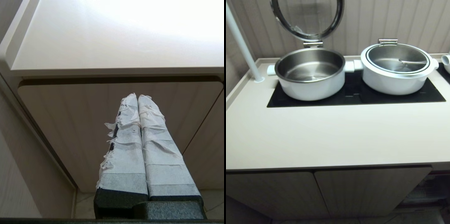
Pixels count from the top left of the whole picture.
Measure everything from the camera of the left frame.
Operator: The cabinet doors @ (x=76, y=124) and the spot at pixel (x=88, y=104): distance, in cm? Write numbers in words.
Robot: Nine centimetres
Operator: So how far away from us is the cabinet doors @ (x=76, y=124) in this picture, in cm? Write numbers in words.
Robot: Fifty-two centimetres
Operator: How much distance separates the camera from the spot at pixel (x=145, y=73), in cm? Write numbers in words.
Robot: Thirty-eight centimetres
